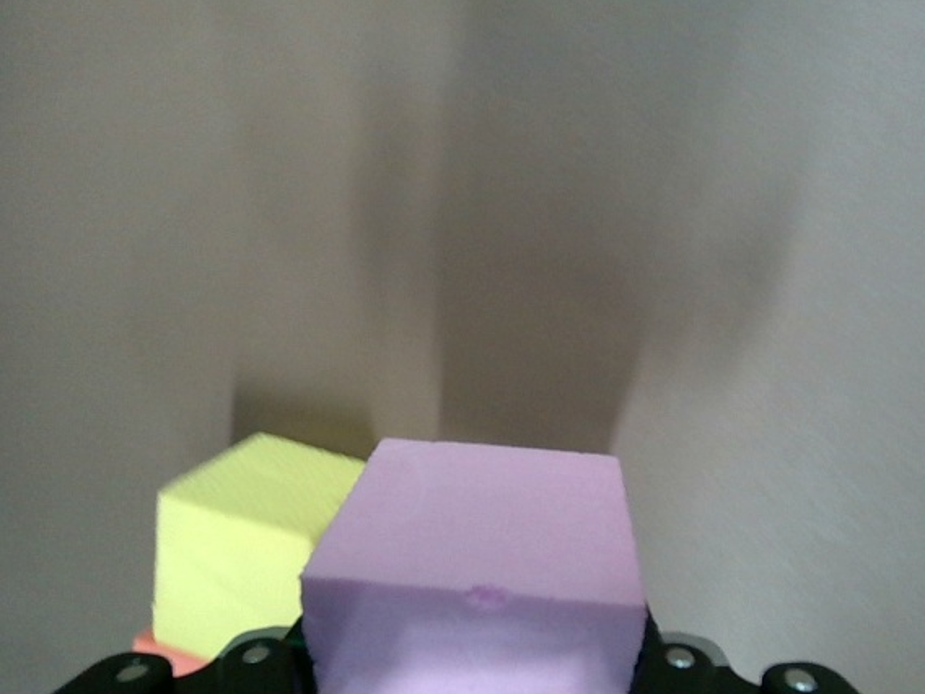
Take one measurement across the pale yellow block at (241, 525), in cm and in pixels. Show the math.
Actual size ~ 8.3 cm
Edge pixels: (188, 650), (279, 437)
Apparent size = sqrt((279 - 188)**2 + (650 - 437)**2) = 232 px
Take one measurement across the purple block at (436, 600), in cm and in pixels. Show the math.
Actual size ~ 6.1 cm
Edge pixels: (303, 600), (644, 600)
Apparent size = 644 - 303 = 341 px
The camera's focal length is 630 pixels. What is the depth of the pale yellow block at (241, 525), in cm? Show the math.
Distance from the camera = focal length * actual size / apparent size = 630 * 8.3 / 232 = 22.5 cm
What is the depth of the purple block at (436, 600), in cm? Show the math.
Distance from the camera = focal length * actual size / apparent size = 630 * 6.1 / 341 = 11.3 cm
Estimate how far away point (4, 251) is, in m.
0.286
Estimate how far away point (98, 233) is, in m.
0.269
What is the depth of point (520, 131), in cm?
20.9
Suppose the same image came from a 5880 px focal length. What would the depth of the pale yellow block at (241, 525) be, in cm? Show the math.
Distance from the camera = focal length * actual size / apparent size = 5880 * 8.3 / 232 = 210.4 cm
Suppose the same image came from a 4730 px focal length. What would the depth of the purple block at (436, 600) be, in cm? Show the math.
Distance from the camera = focal length * actual size / apparent size = 4730 * 6.1 / 341 = 84.6 cm
